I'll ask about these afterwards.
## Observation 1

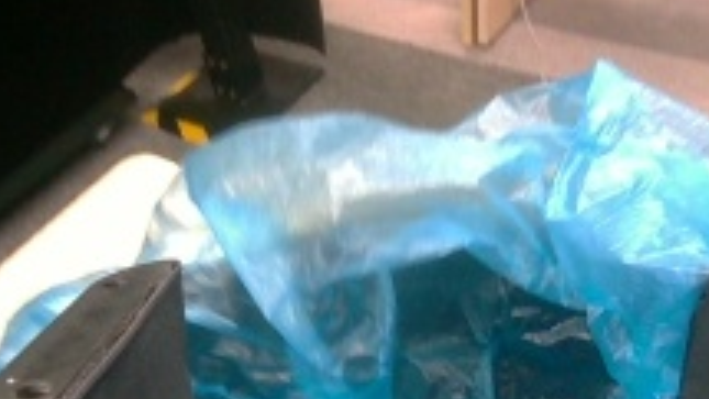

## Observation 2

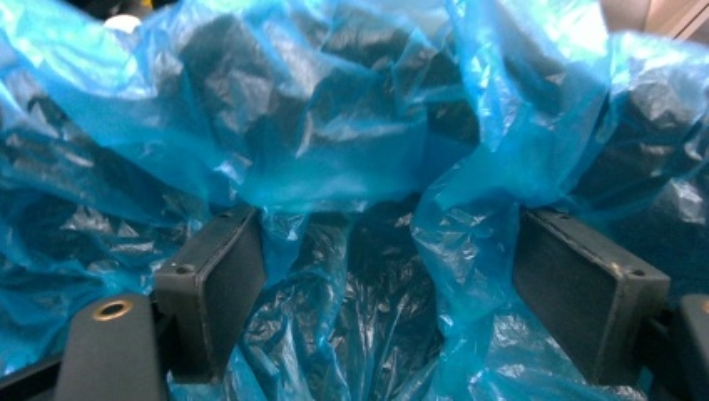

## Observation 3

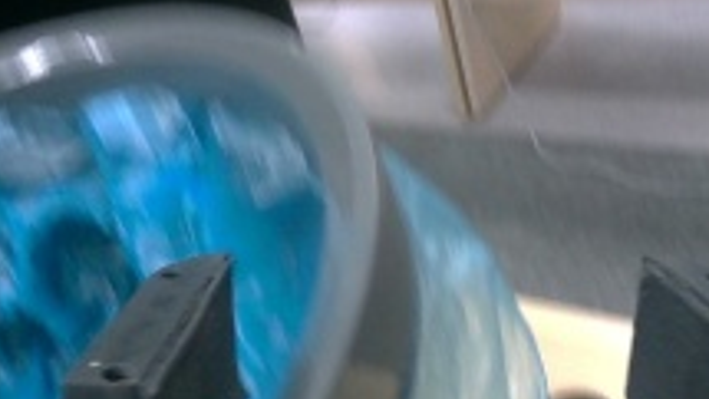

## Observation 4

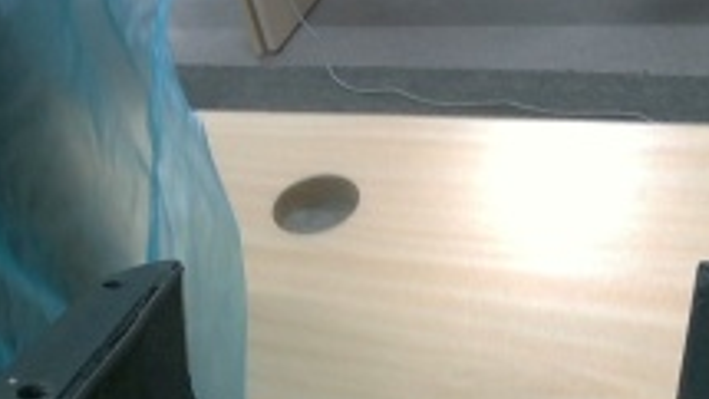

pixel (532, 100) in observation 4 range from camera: 1.50 metres
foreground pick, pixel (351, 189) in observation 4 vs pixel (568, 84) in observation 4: pixel (351, 189) in observation 4
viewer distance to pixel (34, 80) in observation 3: 0.24 metres
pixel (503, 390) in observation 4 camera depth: 0.29 metres
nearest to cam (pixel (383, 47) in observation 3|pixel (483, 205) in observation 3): pixel (483, 205) in observation 3
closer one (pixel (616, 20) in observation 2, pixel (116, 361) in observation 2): pixel (116, 361) in observation 2
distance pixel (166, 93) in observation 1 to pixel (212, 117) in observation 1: 0.15 metres
